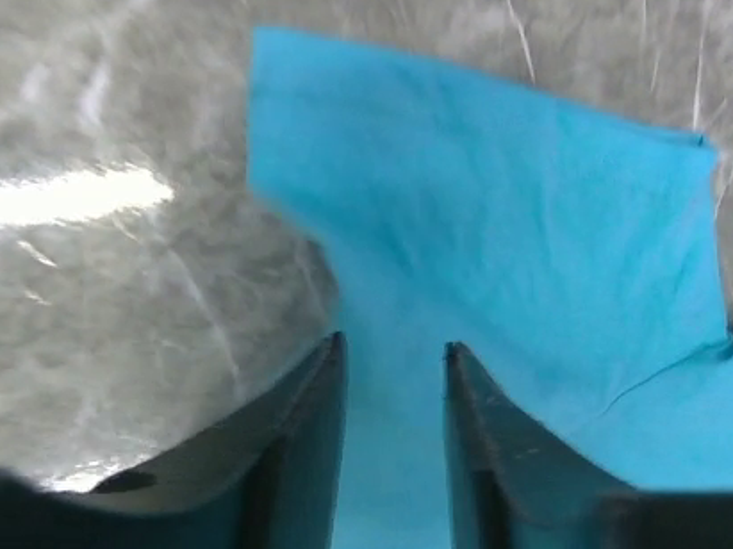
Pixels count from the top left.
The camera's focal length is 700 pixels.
**Question:** How far sideways must you move the gripper to be aligned with the turquoise cloth at (x=489, y=214)?
**Answer:** 2.8 centimeters to the right, more or less.

**Question:** gripper pushed 3 centimeters where it points... still short of the turquoise cloth at (x=489, y=214)? True or false?
**Answer:** true

